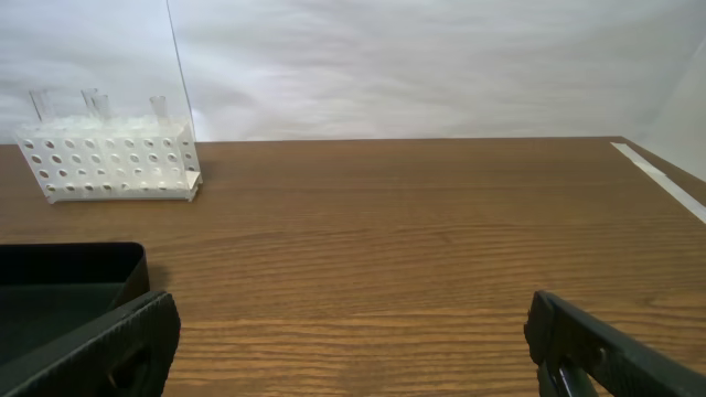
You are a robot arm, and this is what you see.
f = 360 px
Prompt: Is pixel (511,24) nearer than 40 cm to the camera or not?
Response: No.

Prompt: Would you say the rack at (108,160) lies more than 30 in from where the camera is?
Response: No.

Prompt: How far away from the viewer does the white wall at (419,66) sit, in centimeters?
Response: 58.5 cm.

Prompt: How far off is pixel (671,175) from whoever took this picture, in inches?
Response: 21.6 in.

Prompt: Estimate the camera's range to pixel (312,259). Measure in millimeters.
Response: 373 mm.

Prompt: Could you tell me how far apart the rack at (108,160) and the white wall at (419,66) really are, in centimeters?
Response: 46.4 cm.

